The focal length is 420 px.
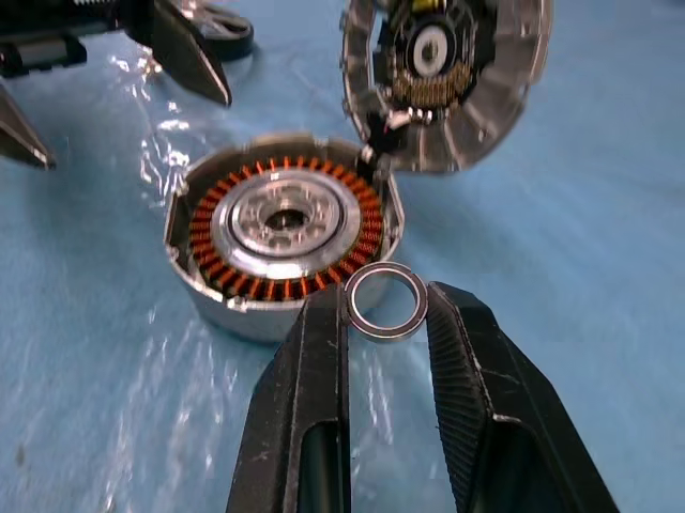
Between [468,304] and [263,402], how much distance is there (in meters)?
0.044

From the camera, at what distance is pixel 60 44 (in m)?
0.184

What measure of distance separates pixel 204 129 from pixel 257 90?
0.155 ft

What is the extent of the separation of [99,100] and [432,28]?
20.8 centimetres

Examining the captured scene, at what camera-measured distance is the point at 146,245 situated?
19.1cm

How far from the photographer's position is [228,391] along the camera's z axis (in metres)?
0.151

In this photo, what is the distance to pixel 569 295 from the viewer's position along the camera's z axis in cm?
17.9

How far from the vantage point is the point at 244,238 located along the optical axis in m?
0.163

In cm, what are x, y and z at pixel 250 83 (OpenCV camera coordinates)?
(-5.6, -11.2, 27.0)

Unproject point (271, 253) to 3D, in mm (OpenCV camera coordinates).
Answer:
(-25, -2, 159)

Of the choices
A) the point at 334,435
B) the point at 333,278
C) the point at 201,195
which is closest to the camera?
the point at 334,435

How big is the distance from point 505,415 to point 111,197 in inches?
8.16

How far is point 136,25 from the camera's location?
0.197 meters

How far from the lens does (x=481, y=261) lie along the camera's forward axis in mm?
190

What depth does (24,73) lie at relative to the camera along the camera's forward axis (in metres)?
0.180

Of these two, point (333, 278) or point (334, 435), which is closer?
point (334, 435)

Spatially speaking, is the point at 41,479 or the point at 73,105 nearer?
the point at 41,479

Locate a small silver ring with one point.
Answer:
(386, 302)
